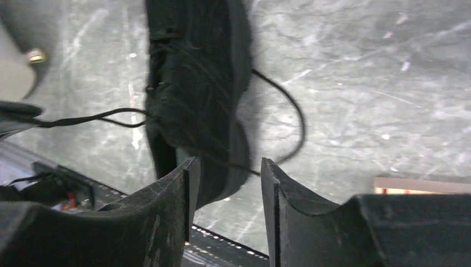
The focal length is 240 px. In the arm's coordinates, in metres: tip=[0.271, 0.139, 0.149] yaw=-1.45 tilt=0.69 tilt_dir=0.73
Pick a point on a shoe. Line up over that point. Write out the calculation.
Shoe: pixel (200, 37)
Where the gripper would land: (289, 113)
Gap right in the image ≈ -0.074 m
Gap up in the image ≈ 0.078 m
Image right, in the arm's axes = (cos(yaw), sin(yaw)) = (cos(-1.45), sin(-1.45)) = (0.121, -0.993)
Image up, in the arm's axes = (-sin(yaw), cos(yaw)) = (0.993, 0.121)
Move = gap right · image right + gap up · image up = -0.074 · (0.121, -0.993) + 0.078 · (0.993, 0.121) = (0.068, 0.083) m
New position = tip + move = (0.271, 0.139) + (0.068, 0.083) = (0.339, 0.222) m
Distance to move = √(0.068² + 0.083²) = 0.107 m
Already lined up (within 0.02 m)? 0.107 ≥ 0.02, so no
